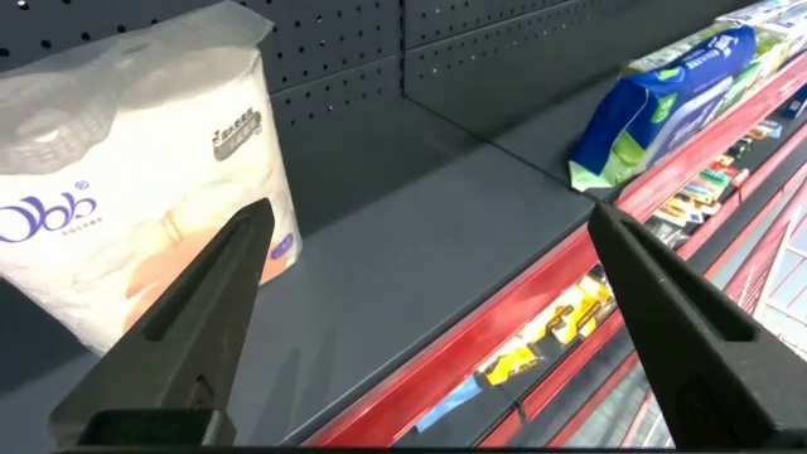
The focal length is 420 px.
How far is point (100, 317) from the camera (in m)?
0.241
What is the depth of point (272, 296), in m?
0.308
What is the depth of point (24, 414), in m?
0.265
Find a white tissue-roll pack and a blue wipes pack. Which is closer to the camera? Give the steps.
White tissue-roll pack: pixel (141, 150), depth ≈ 20.4 cm
Blue wipes pack: pixel (662, 101), depth ≈ 31.7 cm
Comparison: 20.4 < 31.7
Closer: white tissue-roll pack
